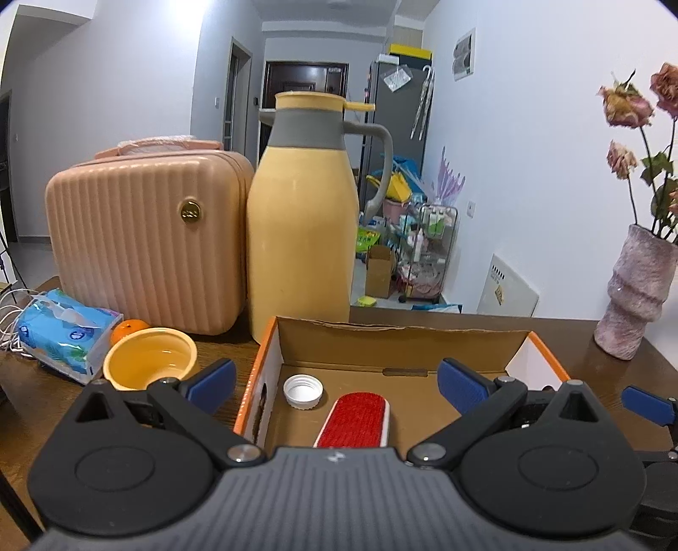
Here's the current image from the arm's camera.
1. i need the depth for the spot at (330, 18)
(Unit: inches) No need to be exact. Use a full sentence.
The camera is separated from the spot at (330, 18) by 121 in.
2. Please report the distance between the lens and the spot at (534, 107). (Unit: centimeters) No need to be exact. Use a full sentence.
The spot at (534, 107) has a depth from the camera of 100 cm.
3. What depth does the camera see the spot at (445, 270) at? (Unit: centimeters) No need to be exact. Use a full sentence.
The camera is separated from the spot at (445, 270) by 205 cm.
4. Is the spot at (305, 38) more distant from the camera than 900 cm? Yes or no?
No.
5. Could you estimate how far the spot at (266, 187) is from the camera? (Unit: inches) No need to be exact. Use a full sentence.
The spot at (266, 187) has a depth from the camera of 13 in.
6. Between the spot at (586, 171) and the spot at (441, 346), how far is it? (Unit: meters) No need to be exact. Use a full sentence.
The actual distance between the spot at (441, 346) and the spot at (586, 171) is close to 0.90 m.
